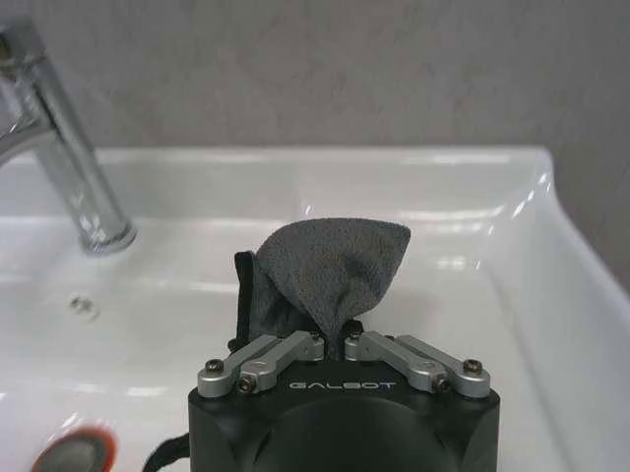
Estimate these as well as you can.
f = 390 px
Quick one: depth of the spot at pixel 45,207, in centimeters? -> 38.8 centimeters or so.
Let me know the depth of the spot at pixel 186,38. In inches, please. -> Depth: 12.4 inches.
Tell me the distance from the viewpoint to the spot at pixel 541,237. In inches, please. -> Roughly 11.2 inches from the viewpoint.
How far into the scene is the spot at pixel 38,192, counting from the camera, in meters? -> It's roughly 0.380 meters from the lens.
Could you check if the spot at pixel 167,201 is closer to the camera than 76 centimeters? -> yes
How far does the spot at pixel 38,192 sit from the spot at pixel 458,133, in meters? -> They're about 0.408 meters apart.
